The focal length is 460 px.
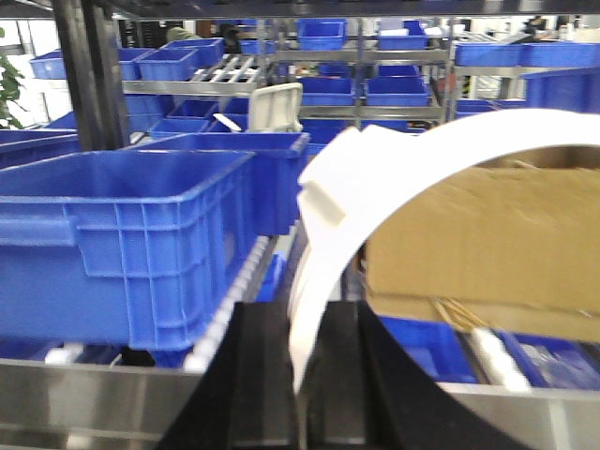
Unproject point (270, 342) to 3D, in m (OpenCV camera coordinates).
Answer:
(-0.006, 0.028, 0.098)

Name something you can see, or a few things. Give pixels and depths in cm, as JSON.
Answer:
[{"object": "blue bin", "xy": [122, 234], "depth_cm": 44.8}, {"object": "white curved PVC pipe", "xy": [375, 165], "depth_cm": 12.7}, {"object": "cardboard box", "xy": [487, 244], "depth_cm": 49.6}]

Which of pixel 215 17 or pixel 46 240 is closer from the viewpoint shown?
pixel 46 240

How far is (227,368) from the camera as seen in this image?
0.09 metres

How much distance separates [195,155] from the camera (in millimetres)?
828

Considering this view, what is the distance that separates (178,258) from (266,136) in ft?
2.74

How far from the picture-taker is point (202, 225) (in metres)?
0.51

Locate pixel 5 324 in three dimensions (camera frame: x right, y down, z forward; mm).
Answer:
(-319, 125, 499)

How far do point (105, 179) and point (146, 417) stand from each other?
1.802ft

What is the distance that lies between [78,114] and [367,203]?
1.10 m

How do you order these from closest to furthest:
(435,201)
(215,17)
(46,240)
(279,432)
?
(279,432)
(46,240)
(435,201)
(215,17)

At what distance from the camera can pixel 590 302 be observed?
1.637ft

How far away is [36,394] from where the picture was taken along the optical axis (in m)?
0.42

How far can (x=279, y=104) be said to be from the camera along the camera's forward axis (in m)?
2.49

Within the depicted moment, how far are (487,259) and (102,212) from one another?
0.40 metres

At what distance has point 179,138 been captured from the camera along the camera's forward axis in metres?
1.17

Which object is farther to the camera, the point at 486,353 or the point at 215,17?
the point at 215,17

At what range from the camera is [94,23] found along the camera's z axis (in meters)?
1.06
